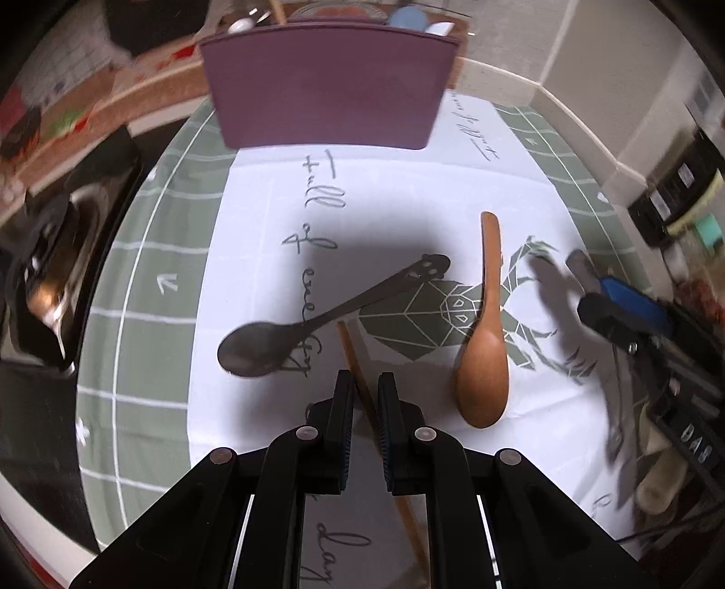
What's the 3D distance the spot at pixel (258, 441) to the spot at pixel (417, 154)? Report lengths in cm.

roughly 23.2 cm

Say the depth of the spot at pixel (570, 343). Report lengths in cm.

roughly 14.9 cm

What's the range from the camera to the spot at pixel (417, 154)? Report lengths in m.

roughly 0.206 m

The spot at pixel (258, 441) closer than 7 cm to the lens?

no

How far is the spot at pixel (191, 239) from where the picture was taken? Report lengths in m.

roughly 0.153 m

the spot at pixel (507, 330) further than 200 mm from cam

no

